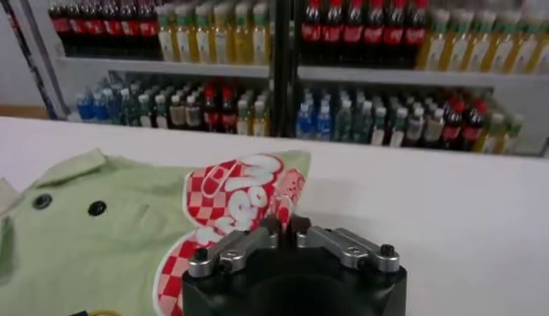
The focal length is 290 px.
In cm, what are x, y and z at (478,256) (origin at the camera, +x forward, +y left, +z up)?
(24.7, -17.6, -8.3)

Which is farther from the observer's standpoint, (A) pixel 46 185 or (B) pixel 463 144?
(B) pixel 463 144

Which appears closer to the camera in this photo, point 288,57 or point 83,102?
point 288,57

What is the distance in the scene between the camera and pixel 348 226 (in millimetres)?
276

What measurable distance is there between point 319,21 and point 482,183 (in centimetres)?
83.7

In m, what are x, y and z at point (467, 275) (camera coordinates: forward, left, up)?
(0.230, -0.155, -0.093)

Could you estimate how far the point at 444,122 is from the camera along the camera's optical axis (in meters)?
1.088

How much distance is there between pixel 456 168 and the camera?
364mm

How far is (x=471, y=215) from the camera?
291mm

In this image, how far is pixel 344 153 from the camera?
1.288ft

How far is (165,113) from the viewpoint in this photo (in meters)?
1.228

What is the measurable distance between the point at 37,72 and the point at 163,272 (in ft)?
4.335

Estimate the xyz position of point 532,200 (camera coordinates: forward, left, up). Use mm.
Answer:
(313, -282, -43)

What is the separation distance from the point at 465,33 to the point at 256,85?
816mm

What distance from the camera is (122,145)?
402 millimetres

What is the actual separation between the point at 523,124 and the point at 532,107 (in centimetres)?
7.8

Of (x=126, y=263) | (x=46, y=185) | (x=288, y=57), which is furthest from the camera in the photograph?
(x=288, y=57)

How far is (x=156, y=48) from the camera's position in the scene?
112.0cm

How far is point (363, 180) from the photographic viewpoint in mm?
339

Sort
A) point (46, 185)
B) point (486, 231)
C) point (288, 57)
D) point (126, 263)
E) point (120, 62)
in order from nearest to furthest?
1. point (126, 263)
2. point (486, 231)
3. point (46, 185)
4. point (288, 57)
5. point (120, 62)

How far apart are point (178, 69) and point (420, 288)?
110.7 cm

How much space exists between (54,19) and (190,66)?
0.559 m

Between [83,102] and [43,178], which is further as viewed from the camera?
[83,102]
